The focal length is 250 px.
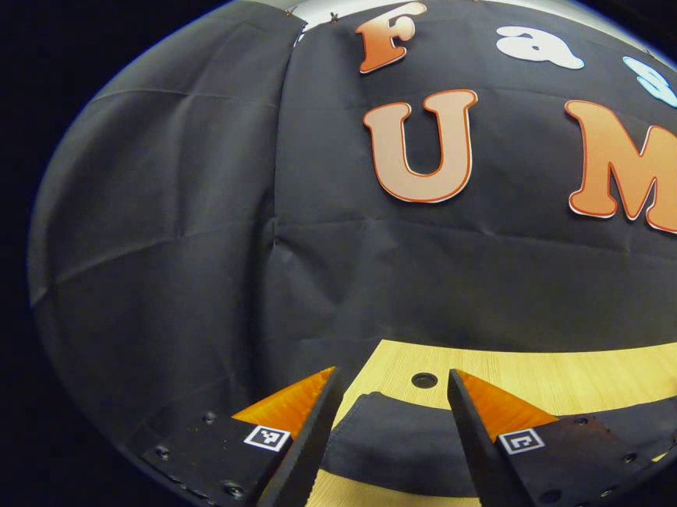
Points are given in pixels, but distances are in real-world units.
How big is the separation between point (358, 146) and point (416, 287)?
1.281ft

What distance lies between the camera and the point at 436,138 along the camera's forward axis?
0.439 m

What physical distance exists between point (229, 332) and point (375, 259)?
39.4cm

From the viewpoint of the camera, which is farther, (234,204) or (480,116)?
(234,204)

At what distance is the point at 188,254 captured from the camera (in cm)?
46.5

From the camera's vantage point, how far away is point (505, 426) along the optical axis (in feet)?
0.198

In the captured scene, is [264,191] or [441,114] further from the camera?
[264,191]

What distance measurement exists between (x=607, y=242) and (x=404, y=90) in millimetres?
605

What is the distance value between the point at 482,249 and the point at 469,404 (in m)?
0.437

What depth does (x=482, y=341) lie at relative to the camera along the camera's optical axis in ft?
1.525

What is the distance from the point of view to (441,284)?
0.494 m

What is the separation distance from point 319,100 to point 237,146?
249 millimetres

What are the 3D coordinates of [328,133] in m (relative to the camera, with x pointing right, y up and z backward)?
(-0.041, 0.334, -0.553)

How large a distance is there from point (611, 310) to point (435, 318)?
45.8 cm

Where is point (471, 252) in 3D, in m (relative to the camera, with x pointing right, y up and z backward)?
(0.268, 0.005, -0.454)

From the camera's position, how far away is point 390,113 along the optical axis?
46.2 centimetres

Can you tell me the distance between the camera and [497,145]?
14.83 inches

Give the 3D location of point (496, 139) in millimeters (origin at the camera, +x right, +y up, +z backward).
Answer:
(293, 269, -374)

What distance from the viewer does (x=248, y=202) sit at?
0.567 metres

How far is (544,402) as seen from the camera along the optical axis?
0.768ft

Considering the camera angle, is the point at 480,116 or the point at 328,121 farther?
the point at 328,121
